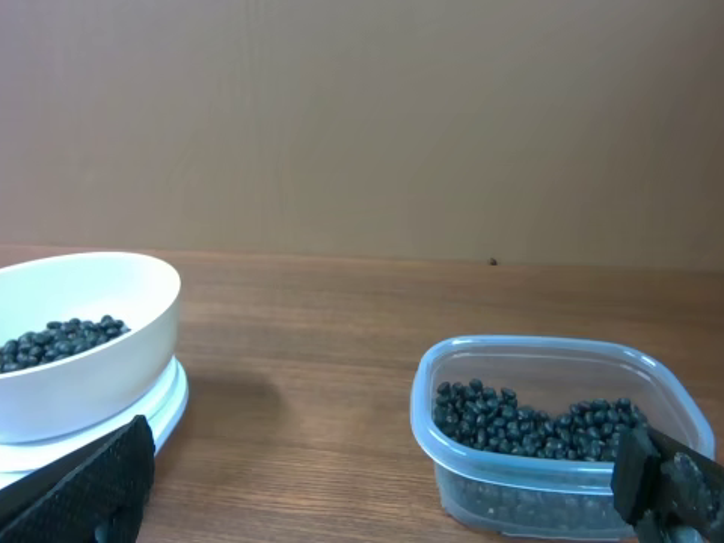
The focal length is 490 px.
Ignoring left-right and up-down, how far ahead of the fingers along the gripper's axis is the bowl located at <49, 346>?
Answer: 21.9 cm.
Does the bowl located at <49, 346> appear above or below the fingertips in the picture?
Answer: Above.
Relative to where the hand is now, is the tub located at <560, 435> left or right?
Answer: Right.
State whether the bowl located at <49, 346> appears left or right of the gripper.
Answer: Left.
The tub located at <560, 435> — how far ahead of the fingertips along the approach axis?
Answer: 17.0 cm.
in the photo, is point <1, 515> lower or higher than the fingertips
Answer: Lower.
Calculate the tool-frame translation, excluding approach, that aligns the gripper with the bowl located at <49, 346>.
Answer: Left: 24.6 cm, down: 12.2 cm.
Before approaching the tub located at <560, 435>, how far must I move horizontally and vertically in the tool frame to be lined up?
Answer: Right: 10.7 cm, down: 15.5 cm.
